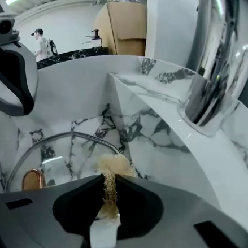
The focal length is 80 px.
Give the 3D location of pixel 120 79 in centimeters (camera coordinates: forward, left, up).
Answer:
(15.4, 0.6, 8.4)

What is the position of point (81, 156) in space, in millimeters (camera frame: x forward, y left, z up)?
(165, 93, -73)

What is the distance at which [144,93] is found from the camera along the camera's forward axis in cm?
11.3

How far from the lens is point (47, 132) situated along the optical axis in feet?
0.653

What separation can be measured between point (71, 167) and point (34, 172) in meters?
0.083

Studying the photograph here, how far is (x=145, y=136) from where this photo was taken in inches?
4.23

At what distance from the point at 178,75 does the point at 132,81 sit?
0.078m

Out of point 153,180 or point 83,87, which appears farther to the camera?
point 83,87

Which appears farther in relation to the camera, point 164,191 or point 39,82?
point 39,82

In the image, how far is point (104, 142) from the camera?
0.665 feet

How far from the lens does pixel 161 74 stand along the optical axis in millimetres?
153

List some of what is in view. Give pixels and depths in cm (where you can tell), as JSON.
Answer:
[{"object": "tan scrub sponge", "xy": [116, 164], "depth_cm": 11.1}, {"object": "glass pot lid", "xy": [65, 156]}]

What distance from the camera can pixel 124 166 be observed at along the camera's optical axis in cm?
11.3

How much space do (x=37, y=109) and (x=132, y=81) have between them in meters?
0.255

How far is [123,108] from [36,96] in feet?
0.728

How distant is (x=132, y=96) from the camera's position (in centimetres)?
11.8

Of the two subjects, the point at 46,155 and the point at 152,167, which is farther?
the point at 46,155

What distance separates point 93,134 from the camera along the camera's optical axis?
217 millimetres
